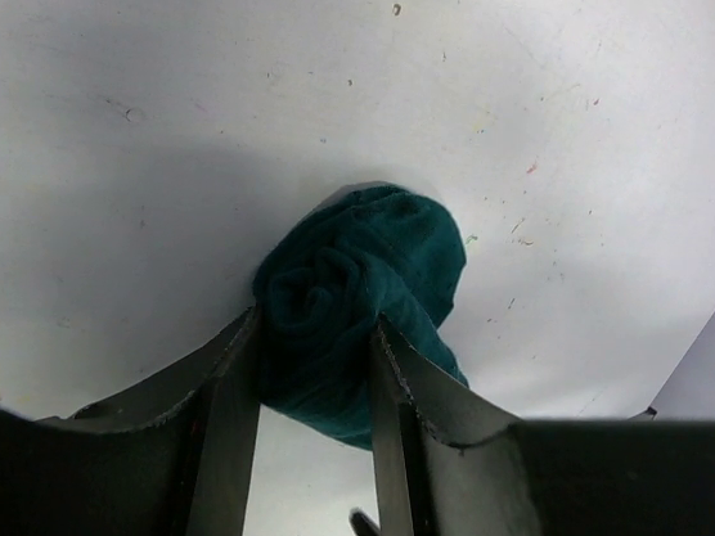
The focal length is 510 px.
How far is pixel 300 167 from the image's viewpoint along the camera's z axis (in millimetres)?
141

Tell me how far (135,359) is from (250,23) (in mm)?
94

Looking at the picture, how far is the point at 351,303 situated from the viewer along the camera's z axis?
0.141m

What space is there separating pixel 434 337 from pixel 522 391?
0.196 meters

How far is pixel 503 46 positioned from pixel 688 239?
0.306 meters

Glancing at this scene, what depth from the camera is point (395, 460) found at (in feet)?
0.255

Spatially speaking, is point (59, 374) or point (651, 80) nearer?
point (59, 374)

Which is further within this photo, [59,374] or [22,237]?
[59,374]

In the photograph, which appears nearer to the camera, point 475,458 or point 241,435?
point 475,458

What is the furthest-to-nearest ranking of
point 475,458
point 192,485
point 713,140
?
point 713,140
point 192,485
point 475,458

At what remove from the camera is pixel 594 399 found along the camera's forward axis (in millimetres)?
459

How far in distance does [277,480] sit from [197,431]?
0.504ft

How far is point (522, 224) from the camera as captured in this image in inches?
9.06

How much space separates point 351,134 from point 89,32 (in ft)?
0.238

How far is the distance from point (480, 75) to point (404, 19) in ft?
0.132

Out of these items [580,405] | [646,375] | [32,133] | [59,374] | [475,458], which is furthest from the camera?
[646,375]

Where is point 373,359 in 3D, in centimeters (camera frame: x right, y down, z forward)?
(0.4, 2.2, 12.5)

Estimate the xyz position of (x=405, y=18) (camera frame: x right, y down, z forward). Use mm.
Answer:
(13, -69, 137)

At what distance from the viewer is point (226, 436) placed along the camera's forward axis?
0.312 ft

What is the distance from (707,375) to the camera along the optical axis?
626 mm

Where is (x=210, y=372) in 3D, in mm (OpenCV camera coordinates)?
(-28, 20, 94)

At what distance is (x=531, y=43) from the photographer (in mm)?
174

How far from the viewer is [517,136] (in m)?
0.195
